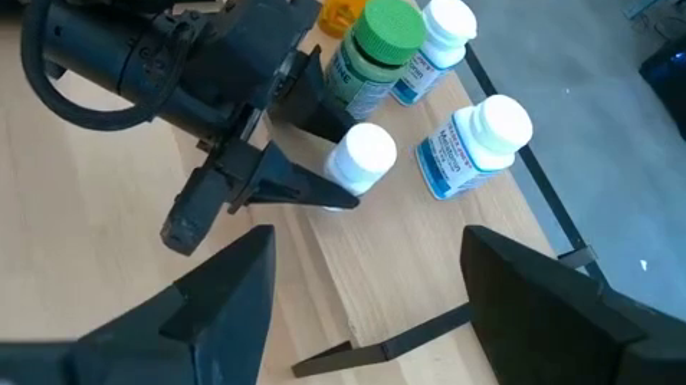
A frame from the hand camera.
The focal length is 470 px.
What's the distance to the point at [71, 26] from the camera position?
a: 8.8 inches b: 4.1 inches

a

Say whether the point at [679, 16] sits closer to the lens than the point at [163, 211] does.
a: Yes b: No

b

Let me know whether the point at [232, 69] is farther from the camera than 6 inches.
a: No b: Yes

b

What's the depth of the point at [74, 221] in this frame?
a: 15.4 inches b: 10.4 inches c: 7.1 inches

a

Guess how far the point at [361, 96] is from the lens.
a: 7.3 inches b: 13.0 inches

b

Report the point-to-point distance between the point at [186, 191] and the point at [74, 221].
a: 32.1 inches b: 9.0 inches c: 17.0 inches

b

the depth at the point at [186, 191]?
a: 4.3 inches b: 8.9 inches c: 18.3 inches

b

